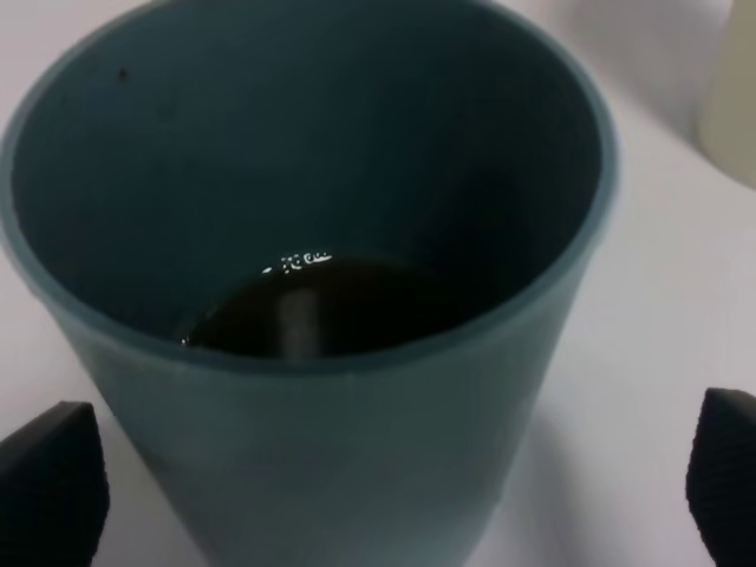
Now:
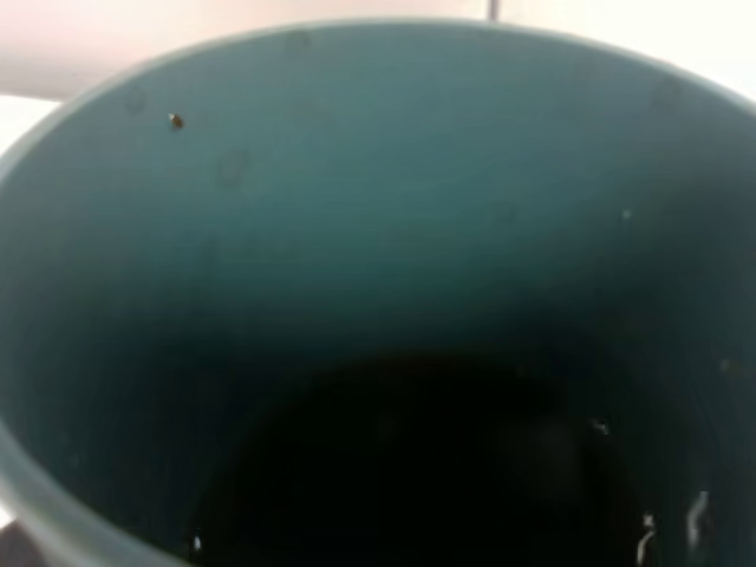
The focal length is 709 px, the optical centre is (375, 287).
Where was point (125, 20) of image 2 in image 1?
out of view
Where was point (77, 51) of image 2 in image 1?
out of view
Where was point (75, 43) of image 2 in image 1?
out of view
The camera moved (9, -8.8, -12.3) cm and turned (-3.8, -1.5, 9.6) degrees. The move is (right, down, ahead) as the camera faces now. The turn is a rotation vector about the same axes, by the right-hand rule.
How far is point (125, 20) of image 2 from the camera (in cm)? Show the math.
In image 1: out of view, so can't triangulate
Depth: about 40.7 cm
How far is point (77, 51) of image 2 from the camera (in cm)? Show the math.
In image 1: out of view, so can't triangulate
Depth: about 43.1 cm
